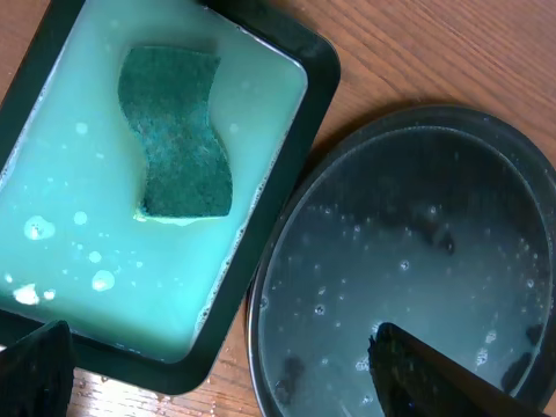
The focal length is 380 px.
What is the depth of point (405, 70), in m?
0.333
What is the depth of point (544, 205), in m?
0.378
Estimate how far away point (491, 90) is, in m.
0.361
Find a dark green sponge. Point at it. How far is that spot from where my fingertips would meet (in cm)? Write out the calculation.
Where the fingertips would meet: at (219, 342), depth: about 9.5 cm
Dark green sponge: at (176, 131), depth: about 25.0 cm
Ahead = object depth - fingertip depth = 25.0 - 9.5 = 15.5 cm
Right of the fingertips: about -3.0 cm
Down from the fingertips: about -8.5 cm
Total distance = sqrt(ahead^2 + right^2 + down^2) = sqrt(15.5^2 + (-3.0)^2 + (-8.5)^2) = 17.9 cm
